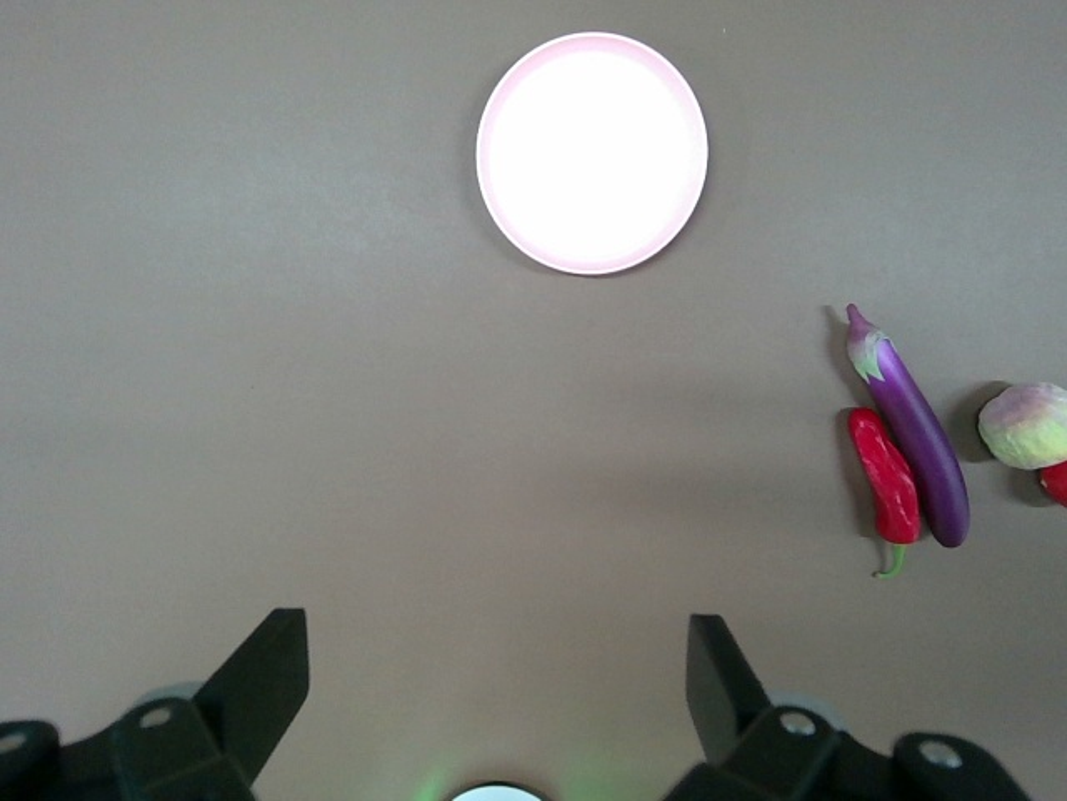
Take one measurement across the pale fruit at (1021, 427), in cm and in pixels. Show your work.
Physical size ~ 7.5 cm
Edges: (1021, 384), (1021, 468)
Size in pixels = 468 - 384 = 84 px
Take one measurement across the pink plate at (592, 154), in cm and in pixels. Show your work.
Physical size ~ 19.8 cm
Edges: (475, 153), (707, 153)
Size in pixels = 707 - 475 = 232 px
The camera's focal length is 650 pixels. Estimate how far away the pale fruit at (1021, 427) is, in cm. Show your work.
Depth = focal length * physical size / size in pixels = 650 * 7.5 / 84 = 58.0 cm
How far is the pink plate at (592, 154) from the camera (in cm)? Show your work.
Depth = focal length * physical size / size in pixels = 650 * 19.8 / 232 = 55.5 cm
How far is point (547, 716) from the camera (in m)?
0.68
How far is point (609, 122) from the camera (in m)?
0.56
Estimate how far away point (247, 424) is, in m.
0.63
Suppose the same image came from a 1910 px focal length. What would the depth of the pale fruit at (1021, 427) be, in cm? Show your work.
Depth = focal length * physical size / size in pixels = 1910 * 7.5 / 84 = 170.5 cm
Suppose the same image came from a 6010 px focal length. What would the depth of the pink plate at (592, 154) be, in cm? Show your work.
Depth = focal length * physical size / size in pixels = 6010 * 19.8 / 232 = 512.9 cm
